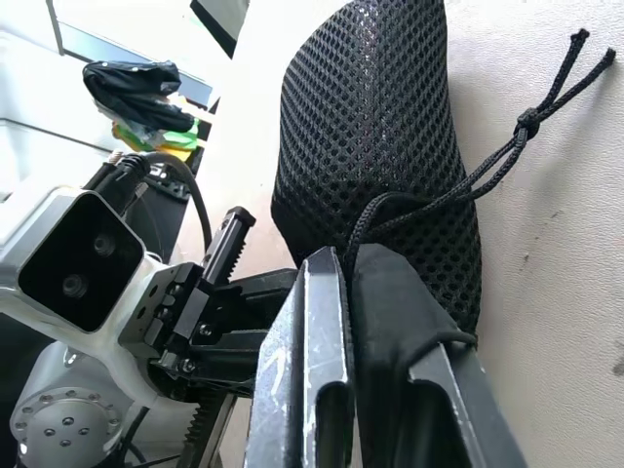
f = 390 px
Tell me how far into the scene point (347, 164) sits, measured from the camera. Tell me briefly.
The depth is 142 mm.
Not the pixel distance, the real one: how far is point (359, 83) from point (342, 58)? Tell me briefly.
Roughly 19 mm in a straight line.
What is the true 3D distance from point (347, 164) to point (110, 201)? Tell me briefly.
~98 mm
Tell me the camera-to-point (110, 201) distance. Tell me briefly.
158 mm, roughly.
